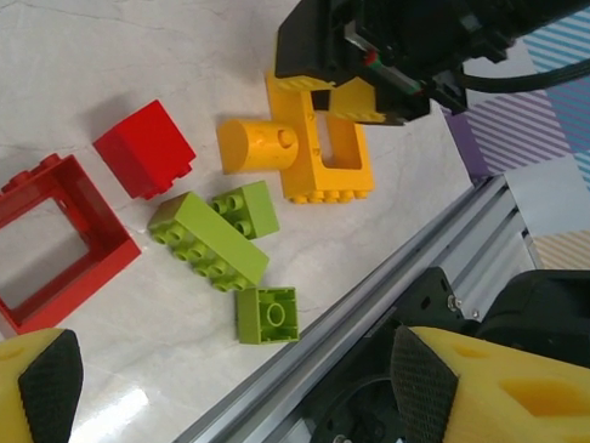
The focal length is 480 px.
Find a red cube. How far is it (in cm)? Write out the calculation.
Pixel: (146, 151)
Edges: (124, 120), (170, 185)
Span in the image = sqrt((170 - 124)**2 + (185 - 120)**2) = 80 px
True span ~ 4.1 cm
Depth = focal length * true span / span in the image = 480 * 4.1 / 80 = 24.6 cm
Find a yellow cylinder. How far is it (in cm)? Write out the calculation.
Pixel: (254, 145)
Edges: (219, 147), (298, 141)
Span in the image = sqrt((298 - 219)**2 + (147 - 141)**2) = 79 px
True span ~ 5.2 cm
Depth = focal length * true span / span in the image = 480 * 5.2 / 79 = 31.6 cm
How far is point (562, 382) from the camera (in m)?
0.067
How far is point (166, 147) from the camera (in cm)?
25.2
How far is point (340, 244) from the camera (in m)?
0.361
